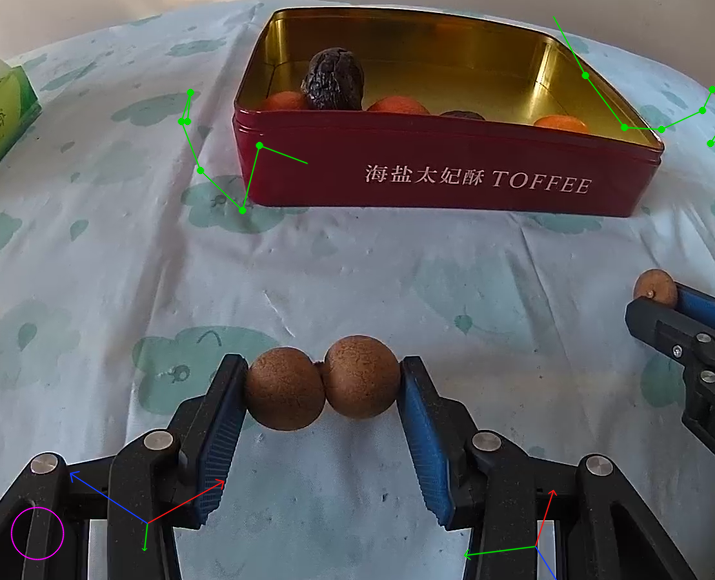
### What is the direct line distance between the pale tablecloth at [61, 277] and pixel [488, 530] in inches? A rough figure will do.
8

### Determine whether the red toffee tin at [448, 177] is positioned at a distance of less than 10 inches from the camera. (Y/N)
Y

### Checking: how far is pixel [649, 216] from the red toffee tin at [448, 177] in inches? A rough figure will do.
6

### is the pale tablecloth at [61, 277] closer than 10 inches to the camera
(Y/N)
Y

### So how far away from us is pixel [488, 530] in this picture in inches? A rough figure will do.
2

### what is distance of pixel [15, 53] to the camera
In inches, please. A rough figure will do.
18

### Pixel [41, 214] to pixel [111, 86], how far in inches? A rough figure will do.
7

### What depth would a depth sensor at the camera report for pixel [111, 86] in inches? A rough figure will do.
10

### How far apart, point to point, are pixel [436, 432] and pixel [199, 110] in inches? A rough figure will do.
10

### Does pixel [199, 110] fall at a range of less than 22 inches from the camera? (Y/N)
Y

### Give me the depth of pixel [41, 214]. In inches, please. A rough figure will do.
7

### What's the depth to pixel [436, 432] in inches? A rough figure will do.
3

